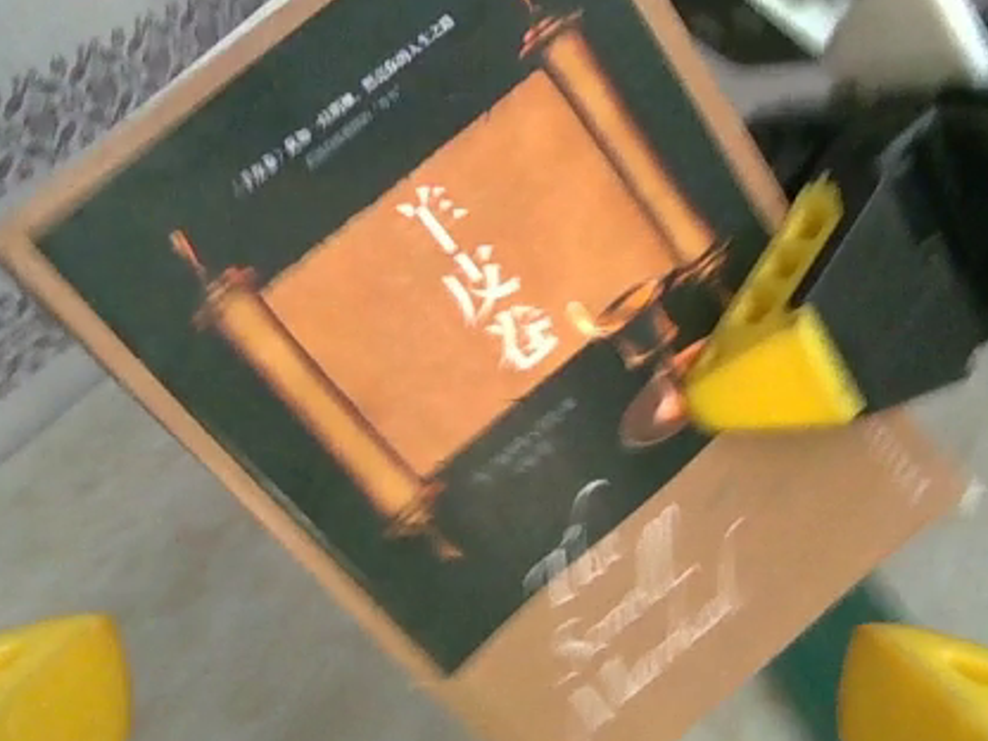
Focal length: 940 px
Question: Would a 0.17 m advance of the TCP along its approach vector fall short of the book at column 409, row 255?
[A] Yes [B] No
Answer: [B] No

